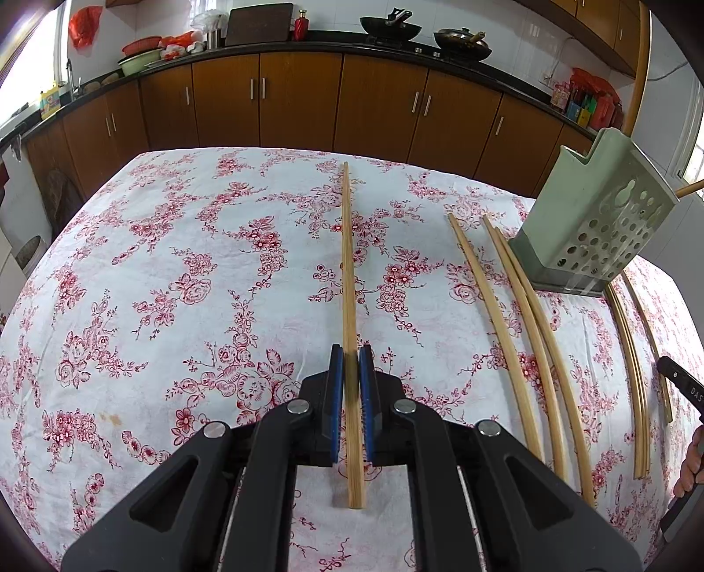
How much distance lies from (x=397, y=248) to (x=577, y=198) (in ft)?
0.454

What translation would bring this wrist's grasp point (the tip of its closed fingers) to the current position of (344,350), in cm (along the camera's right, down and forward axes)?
(-0.3, -0.3, 0.0)

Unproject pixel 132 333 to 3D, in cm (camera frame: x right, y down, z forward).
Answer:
(-12.6, 2.7, 11.7)

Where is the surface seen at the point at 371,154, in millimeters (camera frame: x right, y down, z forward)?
(101, -659, 1252)

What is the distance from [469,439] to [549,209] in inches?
7.18

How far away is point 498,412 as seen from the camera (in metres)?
0.119

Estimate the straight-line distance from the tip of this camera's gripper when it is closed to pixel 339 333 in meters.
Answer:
0.015

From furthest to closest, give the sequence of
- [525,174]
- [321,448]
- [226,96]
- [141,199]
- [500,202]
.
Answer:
[525,174] → [226,96] → [500,202] → [141,199] → [321,448]

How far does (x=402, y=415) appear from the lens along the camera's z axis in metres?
0.070

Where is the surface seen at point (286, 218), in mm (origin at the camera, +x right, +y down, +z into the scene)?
(-48, -51, 194)

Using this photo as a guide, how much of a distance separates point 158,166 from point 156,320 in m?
0.227

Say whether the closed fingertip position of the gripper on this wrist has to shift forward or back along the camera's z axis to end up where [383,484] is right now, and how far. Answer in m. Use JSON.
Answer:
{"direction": "back", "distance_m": 0.036}

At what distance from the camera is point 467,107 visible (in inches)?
38.90

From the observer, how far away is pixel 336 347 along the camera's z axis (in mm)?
118

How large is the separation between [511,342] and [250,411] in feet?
0.497

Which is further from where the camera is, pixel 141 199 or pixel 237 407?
pixel 141 199

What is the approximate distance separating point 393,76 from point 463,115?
14.96 inches

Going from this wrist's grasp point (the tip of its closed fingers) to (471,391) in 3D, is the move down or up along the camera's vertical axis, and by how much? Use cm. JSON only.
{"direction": "down", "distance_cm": 2.1}

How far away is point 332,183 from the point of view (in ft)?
0.748

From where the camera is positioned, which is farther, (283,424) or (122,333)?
(122,333)

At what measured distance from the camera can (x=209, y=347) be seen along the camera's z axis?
124 mm

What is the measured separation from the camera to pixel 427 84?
937 millimetres

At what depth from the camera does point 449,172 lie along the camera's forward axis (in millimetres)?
1280

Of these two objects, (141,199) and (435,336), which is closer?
(435,336)

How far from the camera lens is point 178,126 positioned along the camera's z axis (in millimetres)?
1075

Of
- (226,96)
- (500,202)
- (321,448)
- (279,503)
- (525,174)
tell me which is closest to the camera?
(279,503)

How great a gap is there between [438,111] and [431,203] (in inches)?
45.04
